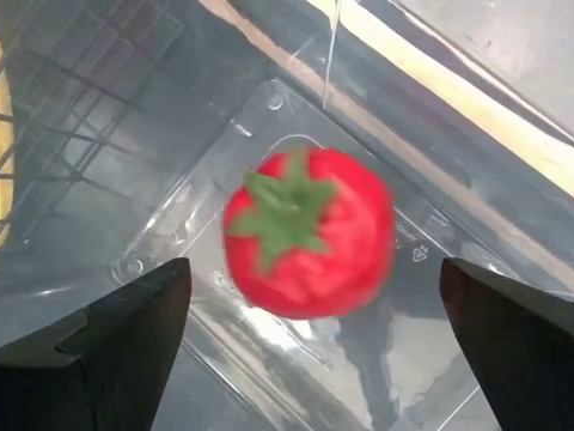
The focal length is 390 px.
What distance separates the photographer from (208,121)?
0.683 feet

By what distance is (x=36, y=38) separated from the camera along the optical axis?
0.226 metres

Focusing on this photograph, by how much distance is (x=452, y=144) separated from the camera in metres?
0.183

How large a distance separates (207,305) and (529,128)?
0.583 feet

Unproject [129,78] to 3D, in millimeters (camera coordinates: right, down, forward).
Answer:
(-88, -76, 216)

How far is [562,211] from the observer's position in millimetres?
172

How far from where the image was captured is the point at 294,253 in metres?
0.130

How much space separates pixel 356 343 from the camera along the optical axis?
0.193 m

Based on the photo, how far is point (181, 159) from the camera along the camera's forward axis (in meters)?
0.210

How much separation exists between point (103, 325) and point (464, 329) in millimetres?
81

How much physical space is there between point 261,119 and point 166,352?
0.462 feet

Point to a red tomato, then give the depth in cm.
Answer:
[309,234], 13.0 cm

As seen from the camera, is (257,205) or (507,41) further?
(507,41)

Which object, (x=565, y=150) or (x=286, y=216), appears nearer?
(x=286, y=216)

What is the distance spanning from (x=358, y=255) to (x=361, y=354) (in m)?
0.084

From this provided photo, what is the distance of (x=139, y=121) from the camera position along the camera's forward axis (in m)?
0.214

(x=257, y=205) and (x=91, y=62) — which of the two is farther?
(x=91, y=62)

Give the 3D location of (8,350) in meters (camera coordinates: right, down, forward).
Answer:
(-0.044, 0.021, 0.061)
